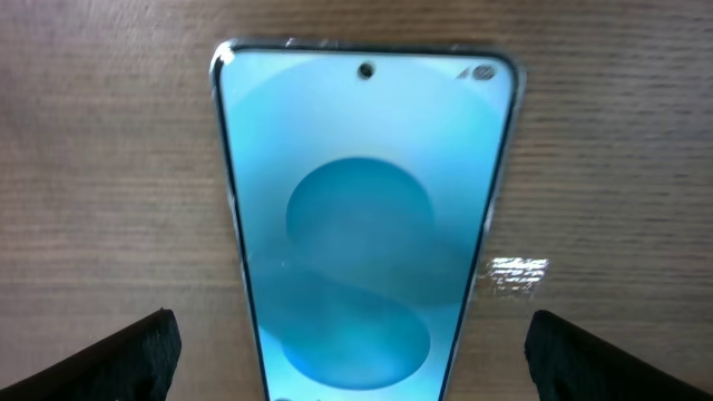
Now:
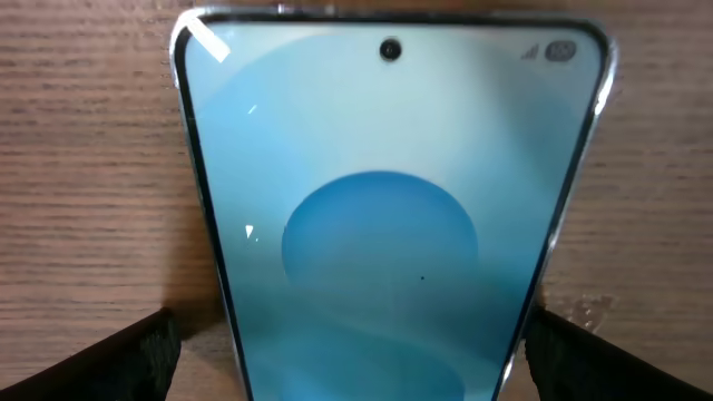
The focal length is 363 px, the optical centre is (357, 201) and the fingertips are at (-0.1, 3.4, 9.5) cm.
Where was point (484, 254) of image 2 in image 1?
[440, 222]
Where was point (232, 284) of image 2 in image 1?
[247, 245]
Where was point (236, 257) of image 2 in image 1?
[251, 223]
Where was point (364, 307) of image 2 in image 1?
[349, 264]
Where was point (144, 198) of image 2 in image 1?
[180, 179]
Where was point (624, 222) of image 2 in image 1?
[549, 200]
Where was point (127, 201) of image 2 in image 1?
[167, 180]
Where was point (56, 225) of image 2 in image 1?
[110, 200]
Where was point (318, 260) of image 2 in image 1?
[313, 225]
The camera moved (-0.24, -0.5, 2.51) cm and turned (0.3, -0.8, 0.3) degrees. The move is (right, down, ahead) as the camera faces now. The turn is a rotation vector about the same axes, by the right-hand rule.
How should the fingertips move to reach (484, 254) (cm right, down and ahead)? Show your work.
Same point in image 1: (440, 222)
Lens distortion: small
With the camera's turn undone = (440, 222) rotated by (-0.3, 0.8, -0.3) degrees = (445, 224)
Shift in x = 445 - 484 = -39 px
Pixels from centre = 445 - 357 = 88 px
Depth = (focal length * move right - pixels from centre * move ahead) / shift = (363 * (-0.24) - 88 * 2.51) / (-39) = (-87.12 - 220.88) / (-39) = -308 / (-39) = 7.9 cm
Right of the camera = (x - centre x) * depth / focal length = (484 - 357) * 7.9 / 363 = 2.8 cm
Down from the camera = (y - centre y) * depth / focal length = (254 - 201) * 7.9 / 363 = 1.2 cm
From the fingertips = (right, down, depth) - fingertips = (2.8, 1.2, 7.9) - (-0.1, 3.4, 9.5) = (2.9, -2.2, -1.6) cm
Between the fingers? no
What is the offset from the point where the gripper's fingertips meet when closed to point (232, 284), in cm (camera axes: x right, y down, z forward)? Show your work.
Same point in image 1: (247, 245)
Lens distortion: small
With the camera's turn undone = (247, 245) rotated by (-0.3, 0.8, -0.3) degrees = (253, 247)
Shift in y = 247 - 284 = -37 px
Pixels from centre = 247 - 201 = 46 px
Depth = (focal length * move down - pixels from centre * move ahead) / shift = (363 * (-0.5) - 46 * 2.51) / (-37) = (-181.5 - 115.46) / (-37) = -296.96 / (-37) = 8.0 cm
Right of the camera = (x - centre x) * depth / focal length = (232 - 357) * 8.0 / 363 = -2.8 cm
Down from the camera = (y - centre y) * depth / focal length = (284 - 201) * 8.0 / 363 = 1.8 cm
From the fingertips = (right, down, depth) - fingertips = (-2.8, 1.8, 8.0) - (-0.1, 3.4, 9.5) = (-2.7, -1.6, -1.5) cm
Between the fingers? no
